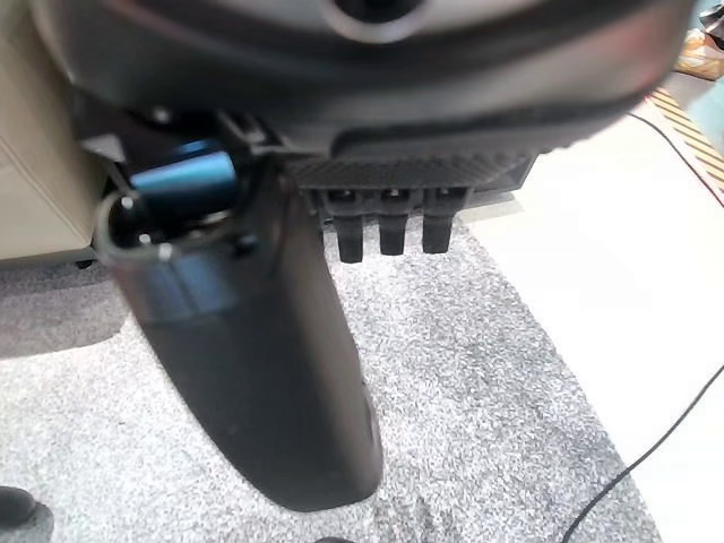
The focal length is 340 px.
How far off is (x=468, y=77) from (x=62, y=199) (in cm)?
54.2

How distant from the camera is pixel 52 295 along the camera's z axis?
1.672 ft

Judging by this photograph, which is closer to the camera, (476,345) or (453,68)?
(453,68)

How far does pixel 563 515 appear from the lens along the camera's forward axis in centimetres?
38.0

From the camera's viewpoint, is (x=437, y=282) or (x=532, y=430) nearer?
(x=532, y=430)

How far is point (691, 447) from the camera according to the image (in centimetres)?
41.9

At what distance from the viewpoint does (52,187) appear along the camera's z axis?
40.8cm

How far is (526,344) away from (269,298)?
51.3 centimetres

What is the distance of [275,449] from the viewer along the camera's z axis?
0.255 ft

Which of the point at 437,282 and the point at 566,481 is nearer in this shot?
the point at 566,481

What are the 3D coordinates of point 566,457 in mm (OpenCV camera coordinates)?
(250, 214, 413)

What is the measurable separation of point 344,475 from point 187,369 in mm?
51

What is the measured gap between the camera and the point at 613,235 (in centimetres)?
63.0

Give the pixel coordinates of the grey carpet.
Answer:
[475,373]

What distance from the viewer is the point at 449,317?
1.694 ft

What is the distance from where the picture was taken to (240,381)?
6.7 cm

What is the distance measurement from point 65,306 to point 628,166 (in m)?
1.096

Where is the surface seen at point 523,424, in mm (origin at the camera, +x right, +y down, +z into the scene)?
(208, 182, 433)
